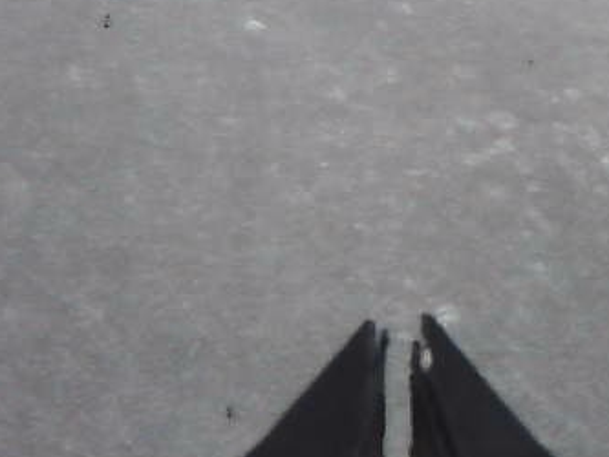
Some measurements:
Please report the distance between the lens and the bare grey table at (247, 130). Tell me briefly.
Close to 0.383m.
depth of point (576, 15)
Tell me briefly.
Point (576, 15) sits about 0.535m away.
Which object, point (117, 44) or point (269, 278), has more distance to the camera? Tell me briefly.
The farther one is point (117, 44).
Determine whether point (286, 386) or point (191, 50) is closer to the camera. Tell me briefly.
Point (286, 386).
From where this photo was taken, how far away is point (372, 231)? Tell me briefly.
About 0.334m.
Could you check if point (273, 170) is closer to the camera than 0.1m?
no
